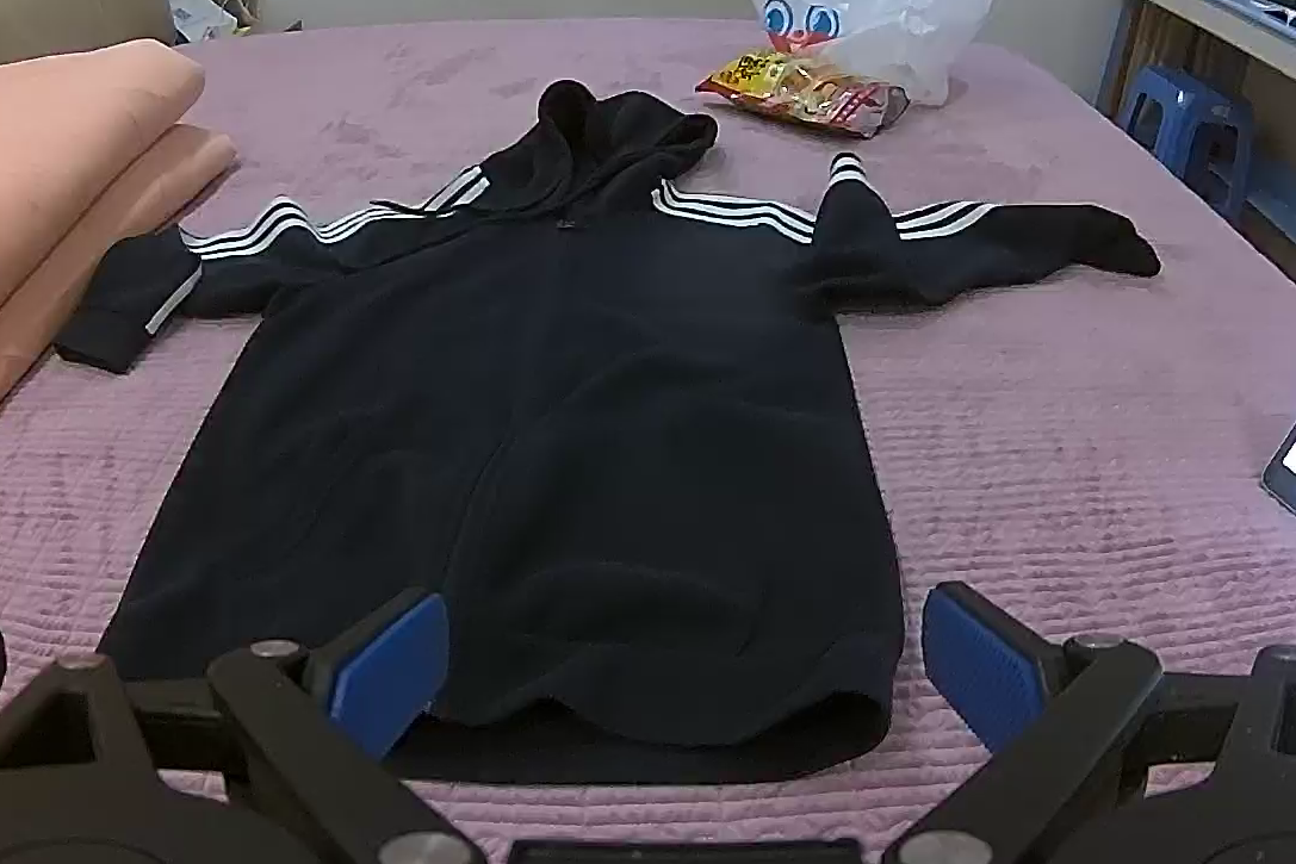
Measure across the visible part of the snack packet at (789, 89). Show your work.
Physical size: about 24.9 cm
Edge pixels: (721, 68), (893, 122)
Size in the image = sqrt((893 - 721)^2 + (122 - 68)^2) = 180 px
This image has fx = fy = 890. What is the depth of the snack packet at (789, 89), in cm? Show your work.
Depth = focal length * physical size / size in the image = 890 * 24.9 / 180 = 123.1 cm
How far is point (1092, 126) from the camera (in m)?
1.311
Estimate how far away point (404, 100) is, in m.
1.235
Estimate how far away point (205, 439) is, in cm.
58.3
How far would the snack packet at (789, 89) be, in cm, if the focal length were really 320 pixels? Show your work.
Depth = focal length * physical size / size in the image = 320 * 24.9 / 180 = 44.3 cm
